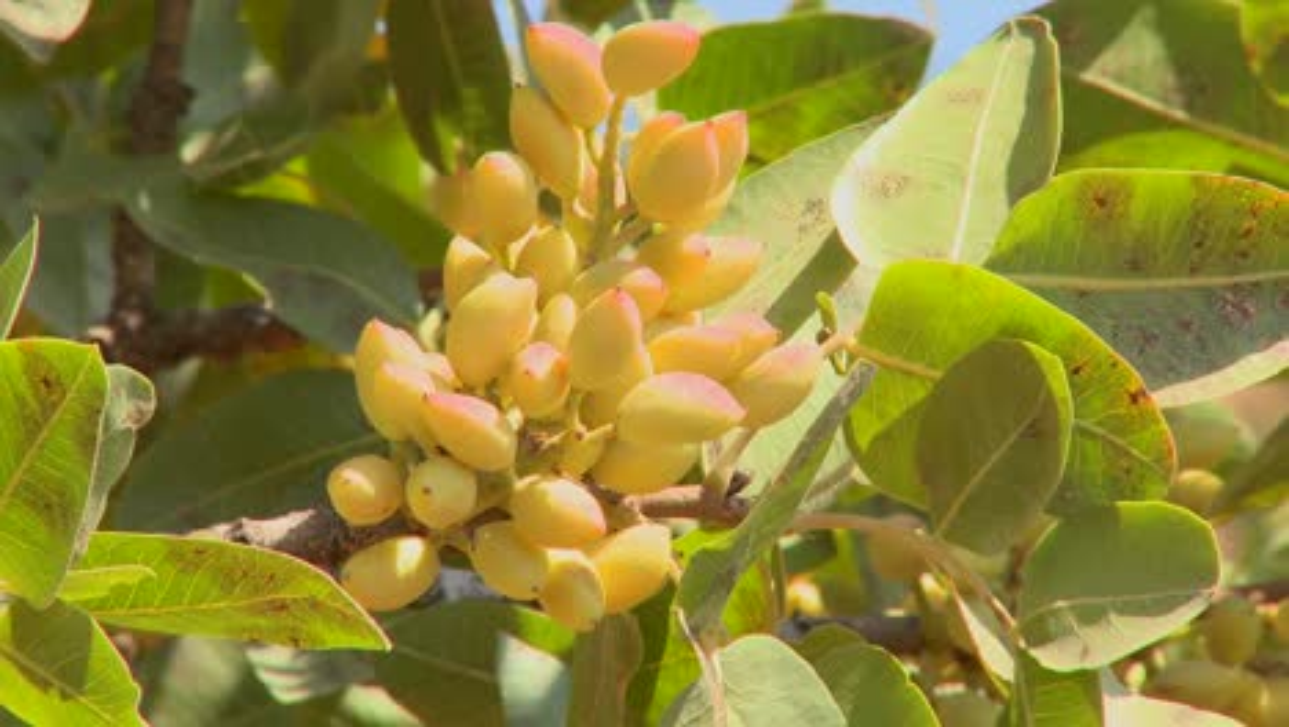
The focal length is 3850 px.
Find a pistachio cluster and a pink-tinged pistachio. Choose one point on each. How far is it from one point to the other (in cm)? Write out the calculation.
Pistachio cluster: pixel (566, 342), depth ≈ 70.1 cm
Pink-tinged pistachio: pixel (676, 411), depth ≈ 68.1 cm
Gap in the image plane ≈ 2.3 cm
Depth gap = 70.1 − 68.1 = 2.0 cm
Straight-line distance = √(gap in the image plane² + depth gap²) = √(2.3² + 2.0²) = 3.0 cm
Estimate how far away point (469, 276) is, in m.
0.717
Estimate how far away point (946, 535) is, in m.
0.749
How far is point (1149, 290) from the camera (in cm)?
74.7
